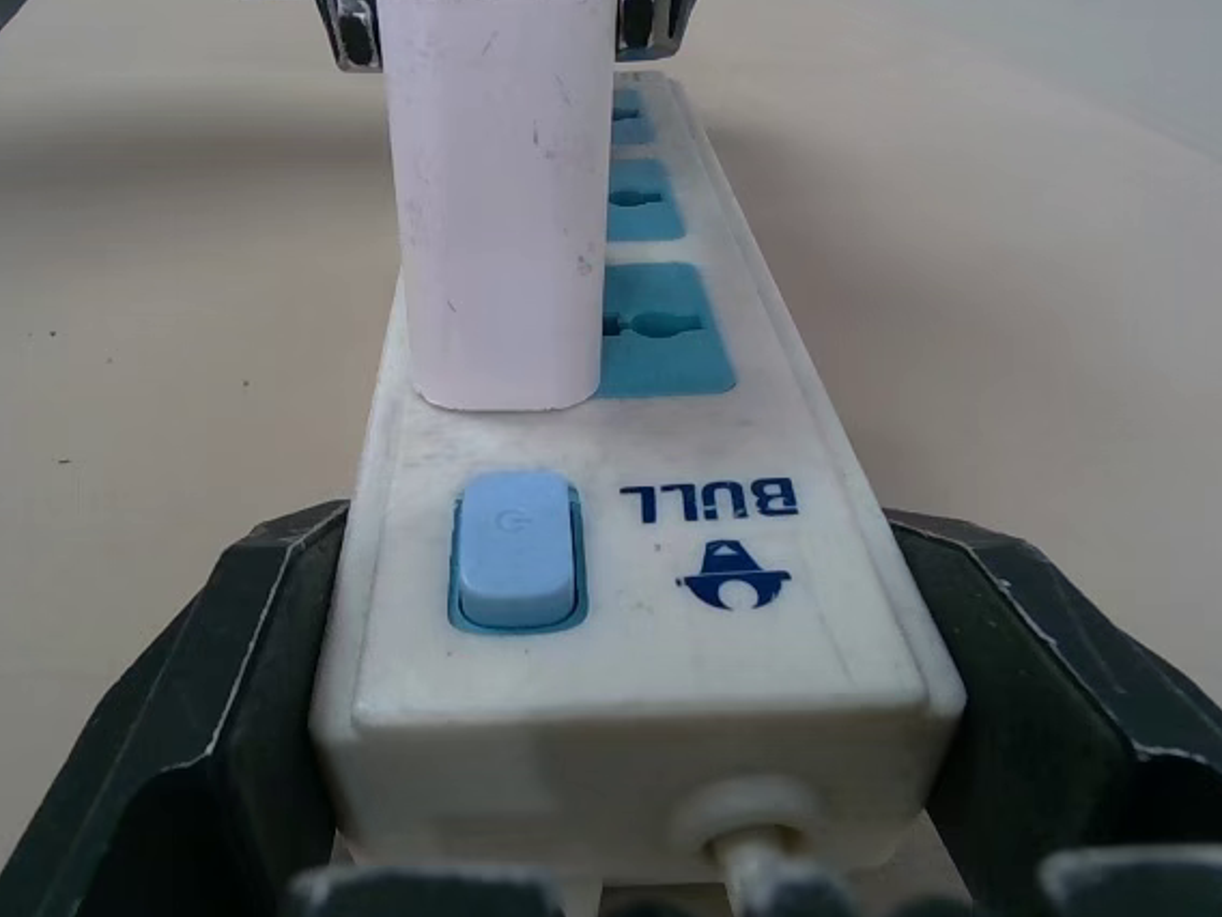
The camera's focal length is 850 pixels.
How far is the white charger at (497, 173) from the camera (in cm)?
8.0
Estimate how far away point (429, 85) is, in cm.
7.4
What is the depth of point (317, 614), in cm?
7.5
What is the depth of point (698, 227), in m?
0.13
